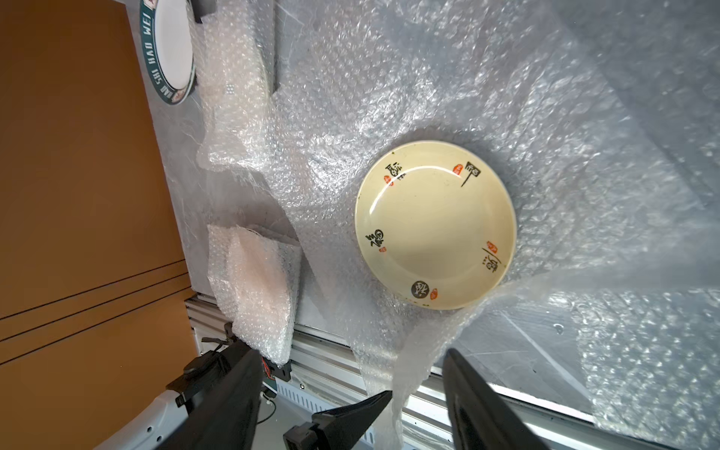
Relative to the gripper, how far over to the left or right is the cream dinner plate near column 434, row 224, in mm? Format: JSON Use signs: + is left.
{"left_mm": -81}
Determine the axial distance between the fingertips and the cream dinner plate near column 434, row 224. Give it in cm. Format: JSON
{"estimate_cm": 16.5}
